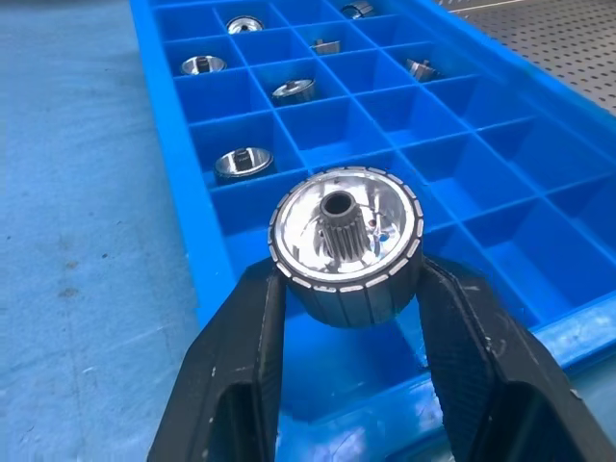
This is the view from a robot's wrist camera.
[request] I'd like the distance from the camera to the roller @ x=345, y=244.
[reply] 89 millimetres
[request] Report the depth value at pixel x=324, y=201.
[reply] 91 millimetres
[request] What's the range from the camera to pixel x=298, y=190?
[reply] 102 millimetres
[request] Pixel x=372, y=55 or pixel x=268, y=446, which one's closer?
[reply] pixel x=268, y=446
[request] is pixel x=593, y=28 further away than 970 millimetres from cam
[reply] no
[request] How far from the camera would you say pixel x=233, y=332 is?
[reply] 71 millimetres
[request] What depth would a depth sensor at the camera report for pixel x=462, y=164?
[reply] 233 millimetres
